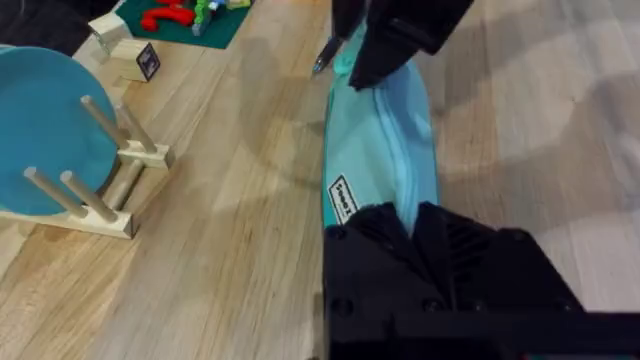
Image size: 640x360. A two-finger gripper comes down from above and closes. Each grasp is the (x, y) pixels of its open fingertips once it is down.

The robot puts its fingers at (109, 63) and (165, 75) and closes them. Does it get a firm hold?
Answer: Yes

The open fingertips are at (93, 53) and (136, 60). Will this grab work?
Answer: No

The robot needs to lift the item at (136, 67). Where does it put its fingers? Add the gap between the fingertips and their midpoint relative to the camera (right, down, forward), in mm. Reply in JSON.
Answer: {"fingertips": [[123, 89], [155, 46]], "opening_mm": 68, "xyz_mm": [-185, -121, 380]}

